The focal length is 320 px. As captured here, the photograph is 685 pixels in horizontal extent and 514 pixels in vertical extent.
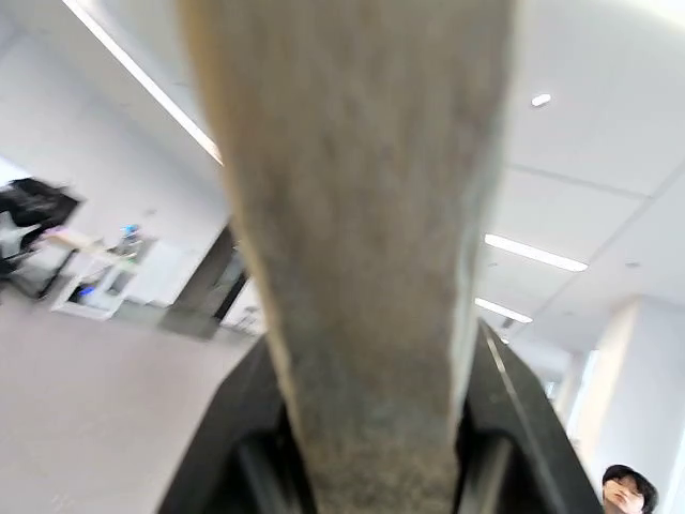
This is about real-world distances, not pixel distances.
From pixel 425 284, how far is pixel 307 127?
0.088 ft

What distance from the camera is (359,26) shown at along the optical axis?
0.038 m

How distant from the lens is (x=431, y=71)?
1.54 inches

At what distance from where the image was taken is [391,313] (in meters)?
0.049

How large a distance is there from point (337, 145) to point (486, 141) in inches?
0.76

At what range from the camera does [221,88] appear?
3.9cm

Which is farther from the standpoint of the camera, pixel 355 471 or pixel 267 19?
pixel 355 471

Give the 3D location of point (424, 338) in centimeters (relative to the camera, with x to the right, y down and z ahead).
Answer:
(1.1, 1.0, 5.1)

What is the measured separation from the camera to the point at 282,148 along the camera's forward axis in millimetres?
42

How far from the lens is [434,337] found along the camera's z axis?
51mm

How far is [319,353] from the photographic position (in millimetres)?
52

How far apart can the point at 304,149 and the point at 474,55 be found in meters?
0.023

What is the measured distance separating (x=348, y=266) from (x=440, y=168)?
0.059 ft

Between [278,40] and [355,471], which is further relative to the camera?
[355,471]

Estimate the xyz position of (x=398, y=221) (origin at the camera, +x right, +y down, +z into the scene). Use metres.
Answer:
(0.006, -0.007, 0.045)

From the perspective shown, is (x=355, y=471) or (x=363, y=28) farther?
(x=355, y=471)

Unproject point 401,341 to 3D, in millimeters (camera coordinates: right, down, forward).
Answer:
(8, 10, 51)

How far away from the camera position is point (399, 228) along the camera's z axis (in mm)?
45

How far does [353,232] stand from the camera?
0.045m
